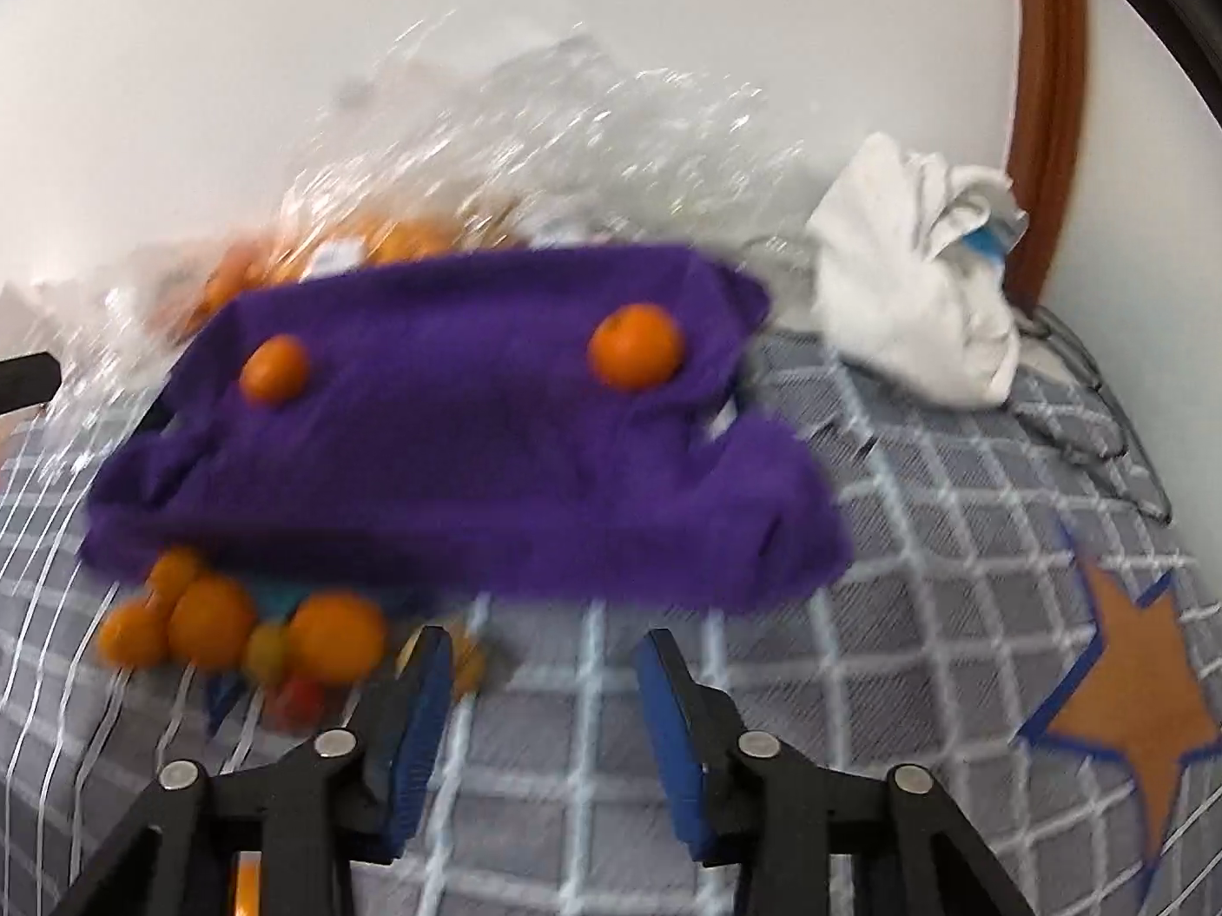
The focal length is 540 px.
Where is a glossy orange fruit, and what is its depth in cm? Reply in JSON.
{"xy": [636, 348], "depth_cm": 23.3}
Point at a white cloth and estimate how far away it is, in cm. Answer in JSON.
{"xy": [911, 301], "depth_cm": 20.4}
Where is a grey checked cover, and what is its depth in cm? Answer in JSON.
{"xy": [544, 909], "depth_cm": 12.8}
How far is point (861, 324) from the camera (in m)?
0.232
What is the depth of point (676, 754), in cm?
8.1
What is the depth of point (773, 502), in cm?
16.6
